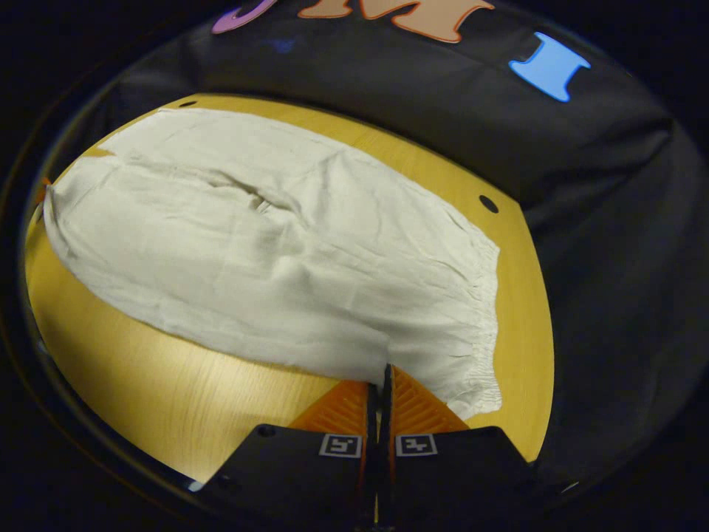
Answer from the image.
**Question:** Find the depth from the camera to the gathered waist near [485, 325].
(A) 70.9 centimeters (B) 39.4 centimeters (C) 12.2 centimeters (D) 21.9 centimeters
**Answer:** (D)

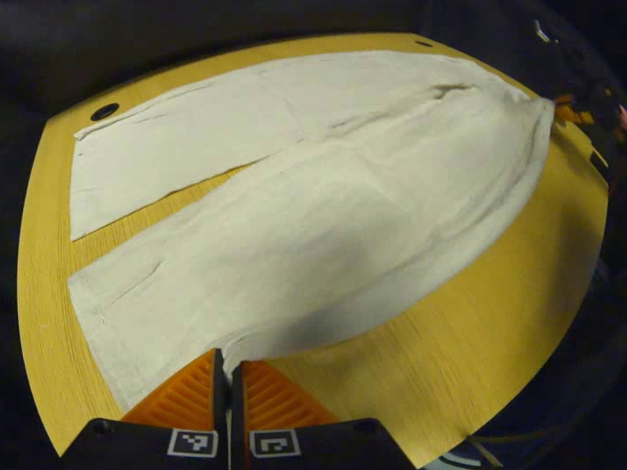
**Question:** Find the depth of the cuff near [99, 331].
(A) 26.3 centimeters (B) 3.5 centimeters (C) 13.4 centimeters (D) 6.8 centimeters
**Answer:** (C)

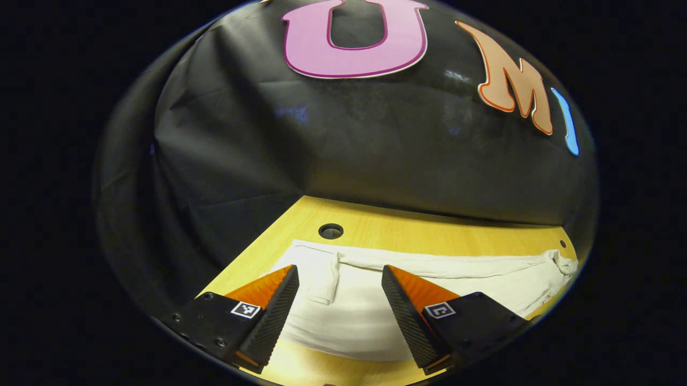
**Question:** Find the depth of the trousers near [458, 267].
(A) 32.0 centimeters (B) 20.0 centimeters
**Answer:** (B)

